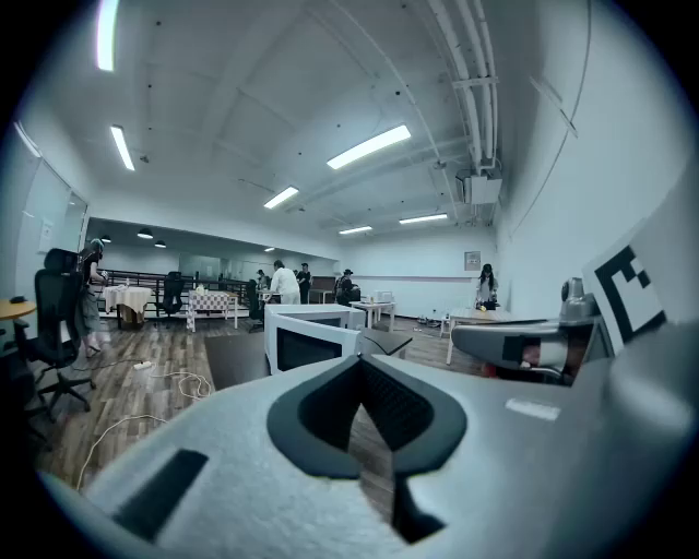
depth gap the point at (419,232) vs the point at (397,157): 2.62 m
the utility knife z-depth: not in frame
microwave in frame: Y
